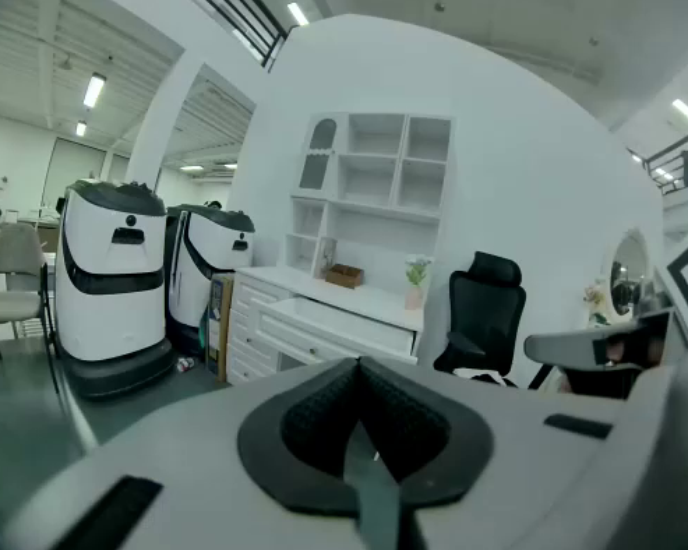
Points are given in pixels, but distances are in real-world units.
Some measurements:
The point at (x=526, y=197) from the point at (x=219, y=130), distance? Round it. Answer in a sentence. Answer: Taking depth into account, the point at (x=526, y=197) and the point at (x=219, y=130) are 4.1 m apart.
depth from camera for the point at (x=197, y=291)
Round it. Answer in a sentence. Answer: The point at (x=197, y=291) has a depth from the camera of 1.3 m.
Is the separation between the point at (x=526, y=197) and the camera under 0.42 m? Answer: no
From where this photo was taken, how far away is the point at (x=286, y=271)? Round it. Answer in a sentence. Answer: In camera coordinates, the point at (x=286, y=271) has a depth of 1.4 m.
